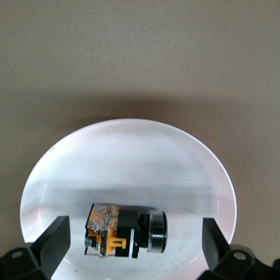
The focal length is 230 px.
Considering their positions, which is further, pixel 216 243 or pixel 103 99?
pixel 103 99

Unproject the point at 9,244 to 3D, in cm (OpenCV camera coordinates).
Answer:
(-12.4, 10.0, 22.0)

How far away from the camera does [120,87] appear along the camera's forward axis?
0.186 meters

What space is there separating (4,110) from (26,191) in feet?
0.224

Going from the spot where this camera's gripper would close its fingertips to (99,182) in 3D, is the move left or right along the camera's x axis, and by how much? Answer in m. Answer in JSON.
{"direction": "left", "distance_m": 0.034}

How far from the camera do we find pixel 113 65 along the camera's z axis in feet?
0.596

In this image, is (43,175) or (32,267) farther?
(43,175)

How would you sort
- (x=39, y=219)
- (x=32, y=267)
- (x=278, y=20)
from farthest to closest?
(x=39, y=219) → (x=278, y=20) → (x=32, y=267)

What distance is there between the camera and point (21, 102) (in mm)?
188

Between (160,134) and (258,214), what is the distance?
5.24 inches

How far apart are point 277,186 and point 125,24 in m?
0.201

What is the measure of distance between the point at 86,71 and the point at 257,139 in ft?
0.521

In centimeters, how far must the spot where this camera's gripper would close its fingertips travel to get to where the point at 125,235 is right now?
2.4

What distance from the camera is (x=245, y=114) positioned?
7.61 inches

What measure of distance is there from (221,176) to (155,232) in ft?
0.244

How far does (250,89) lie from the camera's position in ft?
0.616

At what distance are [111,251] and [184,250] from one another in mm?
79

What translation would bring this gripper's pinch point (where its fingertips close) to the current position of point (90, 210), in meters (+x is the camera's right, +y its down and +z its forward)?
(-0.041, 0.001, 0.032)

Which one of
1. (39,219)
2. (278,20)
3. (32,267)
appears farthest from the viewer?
(39,219)

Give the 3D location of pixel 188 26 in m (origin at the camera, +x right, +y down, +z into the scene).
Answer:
(0.038, -0.090, 0.175)

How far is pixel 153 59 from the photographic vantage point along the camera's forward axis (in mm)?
181

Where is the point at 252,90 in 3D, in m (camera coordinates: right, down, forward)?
(0.097, -0.042, 0.188)

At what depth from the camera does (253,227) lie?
0.728 feet

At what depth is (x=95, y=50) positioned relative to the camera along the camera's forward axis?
179mm

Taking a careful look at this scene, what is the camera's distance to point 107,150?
7.61 inches

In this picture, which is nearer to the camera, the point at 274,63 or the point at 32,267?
the point at 32,267

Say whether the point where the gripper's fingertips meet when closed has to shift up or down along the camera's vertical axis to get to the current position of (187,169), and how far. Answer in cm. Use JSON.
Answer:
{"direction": "up", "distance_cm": 3.4}
